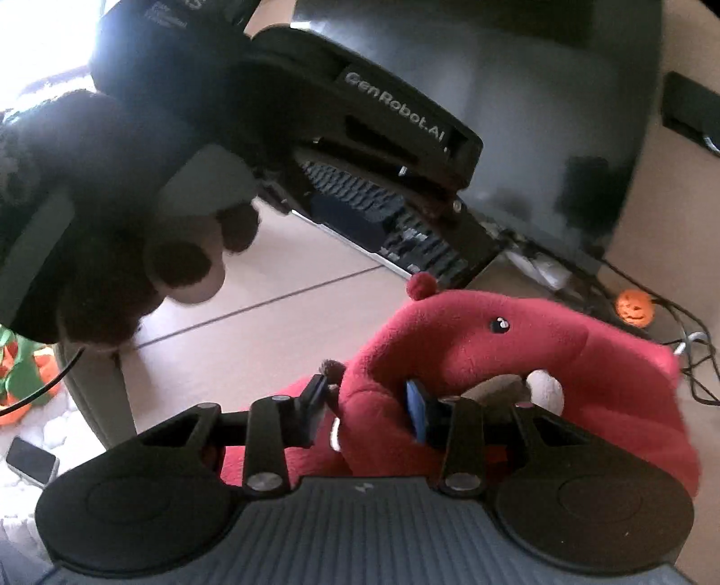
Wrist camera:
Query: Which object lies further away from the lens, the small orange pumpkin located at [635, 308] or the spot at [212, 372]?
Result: the small orange pumpkin located at [635, 308]
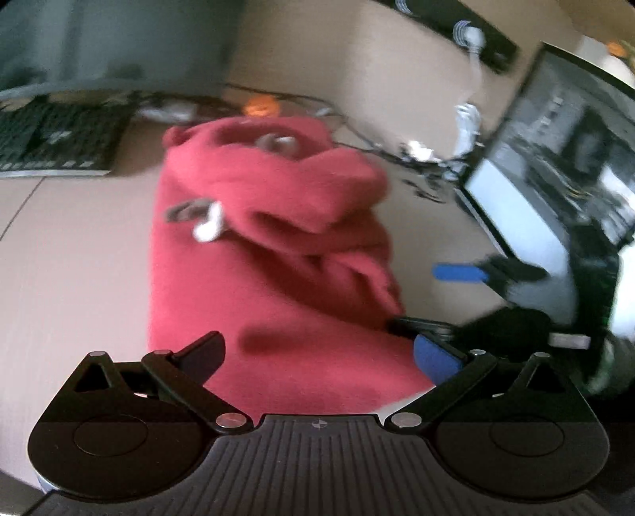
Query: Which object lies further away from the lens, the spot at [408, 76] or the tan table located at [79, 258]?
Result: the spot at [408, 76]
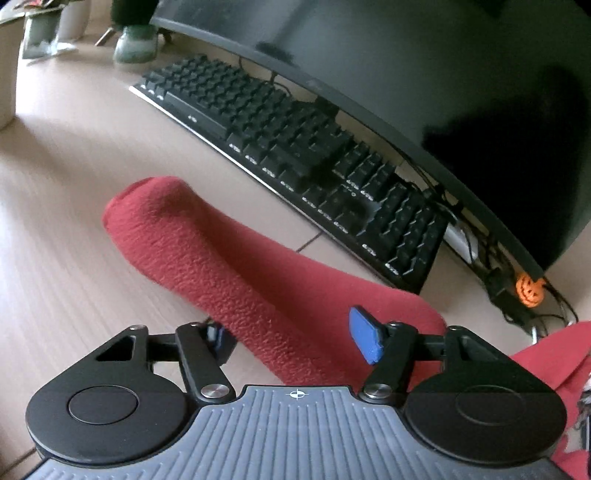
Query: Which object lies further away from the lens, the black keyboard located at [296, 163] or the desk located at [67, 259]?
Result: the black keyboard
